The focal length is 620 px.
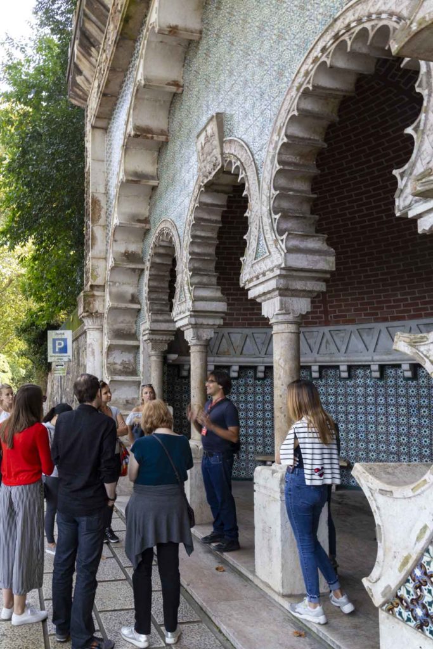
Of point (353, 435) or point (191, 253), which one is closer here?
point (191, 253)

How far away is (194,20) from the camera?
296 inches

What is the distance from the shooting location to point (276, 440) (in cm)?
514

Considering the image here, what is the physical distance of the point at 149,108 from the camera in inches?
349

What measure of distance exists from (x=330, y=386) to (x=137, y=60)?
5.95 metres

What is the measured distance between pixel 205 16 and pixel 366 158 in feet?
8.70

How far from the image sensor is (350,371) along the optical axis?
31.4 feet

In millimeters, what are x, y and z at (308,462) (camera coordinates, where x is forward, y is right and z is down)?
(4082, 610, 915)

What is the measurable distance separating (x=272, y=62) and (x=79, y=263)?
41.5 feet

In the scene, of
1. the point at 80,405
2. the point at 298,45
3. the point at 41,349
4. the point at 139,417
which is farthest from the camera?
the point at 41,349

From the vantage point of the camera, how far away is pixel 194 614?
4402 millimetres

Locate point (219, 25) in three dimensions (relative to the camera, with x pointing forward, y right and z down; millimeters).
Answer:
(6945, 36, -3380)

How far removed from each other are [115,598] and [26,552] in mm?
892

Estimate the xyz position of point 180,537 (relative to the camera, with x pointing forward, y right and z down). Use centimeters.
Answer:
(383, -22, 132)

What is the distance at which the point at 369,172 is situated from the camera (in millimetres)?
8133

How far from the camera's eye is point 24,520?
13.9ft

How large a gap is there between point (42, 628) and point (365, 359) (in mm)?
6311

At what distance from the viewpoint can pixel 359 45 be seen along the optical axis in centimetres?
398

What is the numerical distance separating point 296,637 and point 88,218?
9223 millimetres

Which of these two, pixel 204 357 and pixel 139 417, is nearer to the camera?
pixel 139 417

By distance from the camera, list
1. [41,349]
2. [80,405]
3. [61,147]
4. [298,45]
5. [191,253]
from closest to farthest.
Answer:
[80,405]
[298,45]
[191,253]
[61,147]
[41,349]

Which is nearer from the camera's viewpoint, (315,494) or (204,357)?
(315,494)

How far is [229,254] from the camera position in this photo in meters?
10.4
